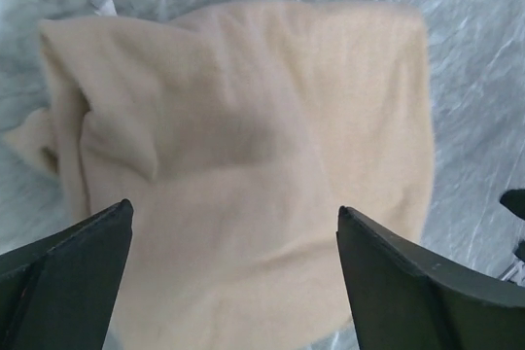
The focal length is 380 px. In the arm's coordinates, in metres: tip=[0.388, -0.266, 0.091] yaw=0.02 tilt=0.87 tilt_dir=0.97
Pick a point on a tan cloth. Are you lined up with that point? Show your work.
Tan cloth: at (244, 119)
Spot straight below the gripper: (178, 184)
Error right in the image ≈ 0.031 m
Error up in the image ≈ 0.032 m
Image right, in the arm's axes = (cos(yaw), sin(yaw)) = (cos(0.02), sin(0.02)) = (1.000, 0.020)
Image up, in the arm's axes = (-sin(yaw), cos(yaw)) = (-0.020, 1.000)
Move = error right × image right + error up × image up = 0.031 × (1.000, 0.020) + 0.032 × (-0.020, 1.000) = (0.030, 0.033) m
Target = tip + move = (0.388, -0.266) + (0.030, 0.033) = (0.418, -0.233) m
Length of the move = √(0.030² + 0.033²) = 0.045 m
Lined up (within 0.02 m)? 0.045 ≥ 0.02, so no
